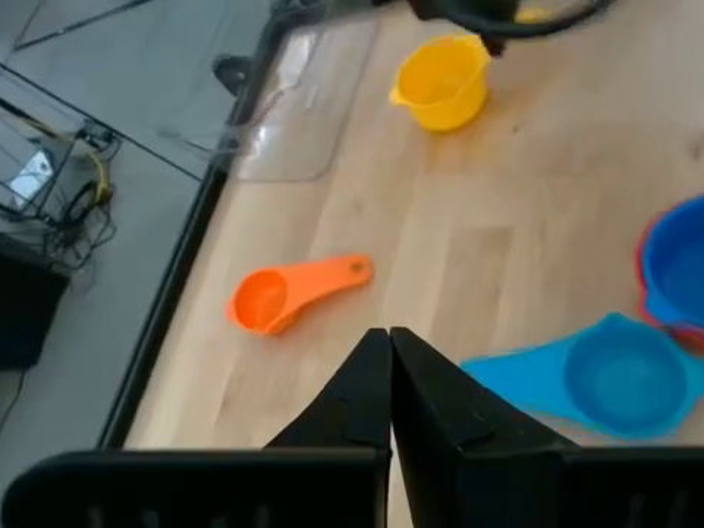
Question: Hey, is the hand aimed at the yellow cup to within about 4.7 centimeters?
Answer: no

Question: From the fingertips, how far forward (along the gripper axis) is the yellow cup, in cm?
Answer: 36.5

